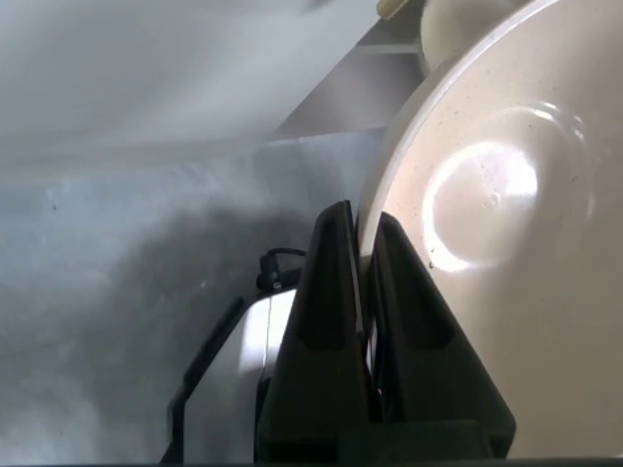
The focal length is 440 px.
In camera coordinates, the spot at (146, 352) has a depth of 0.70 m.
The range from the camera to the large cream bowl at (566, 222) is 0.16 m.
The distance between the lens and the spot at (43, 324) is 0.65 m.
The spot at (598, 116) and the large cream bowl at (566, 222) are 0.04 m apart.
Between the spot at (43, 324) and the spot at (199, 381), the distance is 0.31 m.
